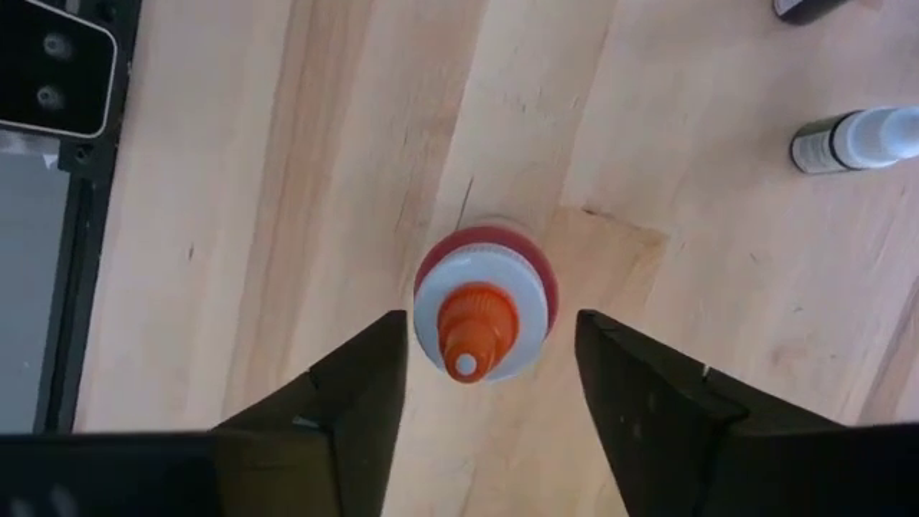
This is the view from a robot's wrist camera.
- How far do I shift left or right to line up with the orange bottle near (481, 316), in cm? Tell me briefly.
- My estimate is 0.6 centimetres left.
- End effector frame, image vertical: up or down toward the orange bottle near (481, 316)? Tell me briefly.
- Up, as the camera sees it.
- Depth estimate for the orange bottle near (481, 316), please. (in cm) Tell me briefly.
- That's 8.2 centimetres.
